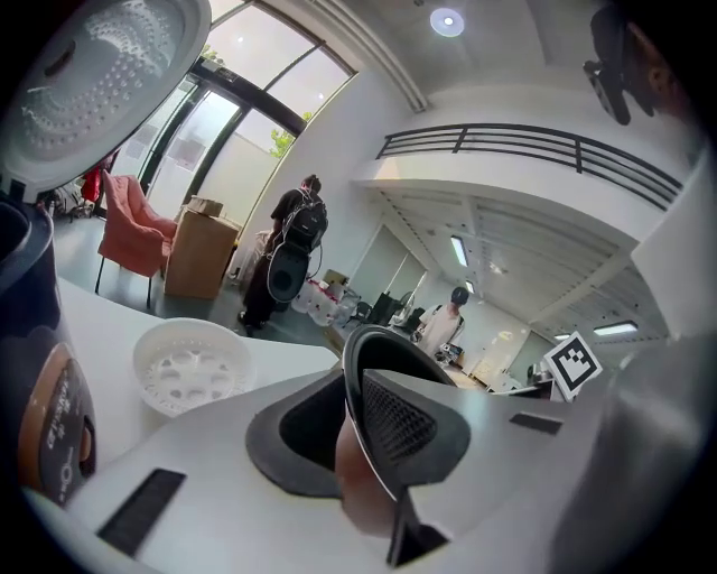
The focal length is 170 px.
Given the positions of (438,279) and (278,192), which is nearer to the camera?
(278,192)

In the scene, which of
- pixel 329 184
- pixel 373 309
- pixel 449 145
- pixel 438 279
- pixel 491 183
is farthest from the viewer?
pixel 438 279

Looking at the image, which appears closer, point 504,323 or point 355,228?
point 355,228

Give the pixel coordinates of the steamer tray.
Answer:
(191, 366)

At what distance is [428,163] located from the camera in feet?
5.740

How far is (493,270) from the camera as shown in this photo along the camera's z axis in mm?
3271

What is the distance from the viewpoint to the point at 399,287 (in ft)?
17.139

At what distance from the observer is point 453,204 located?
222.8 centimetres

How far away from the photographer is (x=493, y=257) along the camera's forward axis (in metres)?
2.800

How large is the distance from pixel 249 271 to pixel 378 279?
10.533ft

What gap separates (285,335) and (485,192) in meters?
2.648

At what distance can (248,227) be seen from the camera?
88.32 inches

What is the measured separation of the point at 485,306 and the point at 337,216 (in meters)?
5.694

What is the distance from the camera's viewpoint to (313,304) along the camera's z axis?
2.634 metres

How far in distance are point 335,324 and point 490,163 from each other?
11.556 ft

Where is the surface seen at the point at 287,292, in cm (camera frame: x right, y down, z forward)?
(-51.8, 3.5, 129.3)

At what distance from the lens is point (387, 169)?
2.228 metres

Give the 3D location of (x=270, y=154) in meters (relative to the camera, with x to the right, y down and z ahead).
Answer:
(-1.306, -2.131, 2.126)
